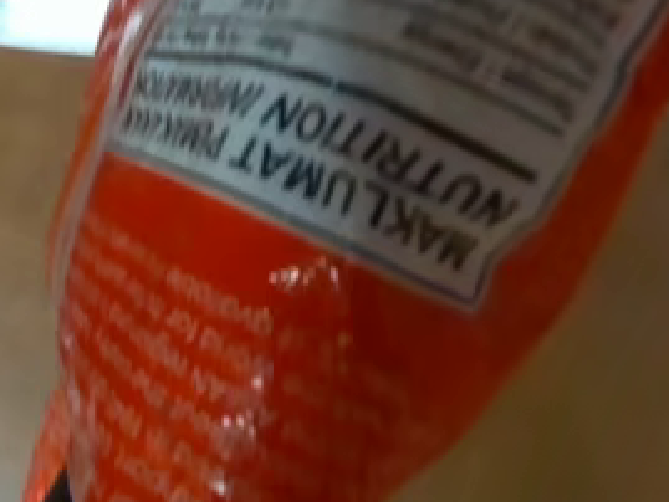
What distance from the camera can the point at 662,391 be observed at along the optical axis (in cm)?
43.7

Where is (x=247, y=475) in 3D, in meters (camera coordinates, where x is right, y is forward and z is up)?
(-0.006, 0.058, -0.016)

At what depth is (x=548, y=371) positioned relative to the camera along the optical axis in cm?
42.2

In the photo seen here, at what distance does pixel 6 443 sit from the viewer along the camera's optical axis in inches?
13.94

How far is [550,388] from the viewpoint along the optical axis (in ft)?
1.385

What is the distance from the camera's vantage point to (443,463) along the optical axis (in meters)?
0.406

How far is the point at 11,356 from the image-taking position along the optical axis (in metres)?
0.357

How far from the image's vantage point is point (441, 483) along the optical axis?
0.405 meters

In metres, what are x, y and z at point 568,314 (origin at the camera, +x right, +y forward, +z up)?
(0.112, 0.428, -0.030)

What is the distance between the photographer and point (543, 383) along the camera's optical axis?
1.382ft

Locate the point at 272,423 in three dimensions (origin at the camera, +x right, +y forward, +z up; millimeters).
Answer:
(-5, 58, -12)

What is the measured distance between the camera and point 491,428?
16.26 inches
